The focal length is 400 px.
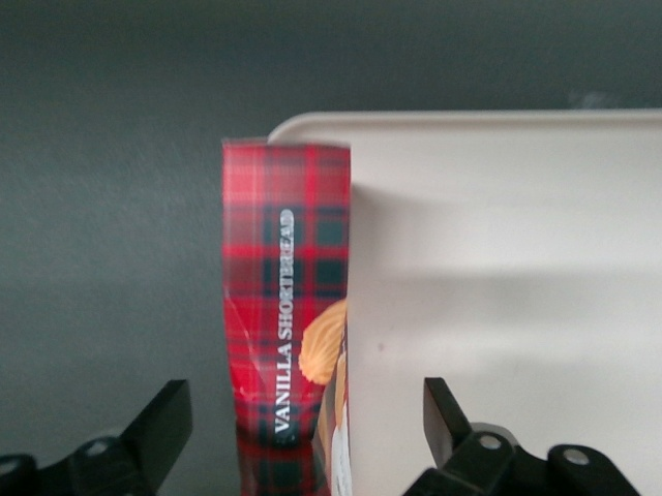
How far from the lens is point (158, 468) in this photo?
0.395 feet

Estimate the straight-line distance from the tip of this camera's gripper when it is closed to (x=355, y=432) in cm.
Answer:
9.7

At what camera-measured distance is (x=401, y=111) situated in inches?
9.25

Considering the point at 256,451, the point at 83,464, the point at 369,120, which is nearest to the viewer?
the point at 83,464

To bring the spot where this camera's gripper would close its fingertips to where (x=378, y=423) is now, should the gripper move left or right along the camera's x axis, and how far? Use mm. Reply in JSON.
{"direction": "right", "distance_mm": 39}

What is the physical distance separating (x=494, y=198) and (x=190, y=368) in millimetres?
207

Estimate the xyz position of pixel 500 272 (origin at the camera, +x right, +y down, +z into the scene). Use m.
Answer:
(0.099, 0.011, 0.239)

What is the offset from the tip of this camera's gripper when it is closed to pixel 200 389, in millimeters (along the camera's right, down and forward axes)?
(-68, 29, 75)

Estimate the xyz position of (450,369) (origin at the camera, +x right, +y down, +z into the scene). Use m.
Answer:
(0.070, 0.070, 0.240)

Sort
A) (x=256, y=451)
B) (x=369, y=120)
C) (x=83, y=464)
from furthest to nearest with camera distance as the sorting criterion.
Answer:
(x=369, y=120), (x=256, y=451), (x=83, y=464)

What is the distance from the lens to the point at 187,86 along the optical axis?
0.762 feet

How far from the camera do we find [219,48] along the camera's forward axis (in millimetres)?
232

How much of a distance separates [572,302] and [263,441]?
0.671ft

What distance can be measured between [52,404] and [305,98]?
0.23 metres

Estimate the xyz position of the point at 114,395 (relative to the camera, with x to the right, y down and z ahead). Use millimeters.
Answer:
(-131, 85, 237)

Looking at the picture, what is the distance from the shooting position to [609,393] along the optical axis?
242mm

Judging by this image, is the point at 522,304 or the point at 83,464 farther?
the point at 522,304

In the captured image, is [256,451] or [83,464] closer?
[83,464]

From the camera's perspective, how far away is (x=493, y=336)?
0.24m

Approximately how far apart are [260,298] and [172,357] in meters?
0.14

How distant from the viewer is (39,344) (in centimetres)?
23.5

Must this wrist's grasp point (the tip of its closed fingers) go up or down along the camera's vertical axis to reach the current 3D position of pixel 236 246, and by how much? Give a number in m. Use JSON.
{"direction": "up", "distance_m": 0.054}

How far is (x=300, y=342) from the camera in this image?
0.12 meters

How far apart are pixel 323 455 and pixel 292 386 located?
25mm

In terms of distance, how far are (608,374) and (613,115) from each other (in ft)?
0.51

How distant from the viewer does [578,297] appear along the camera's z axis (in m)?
0.24
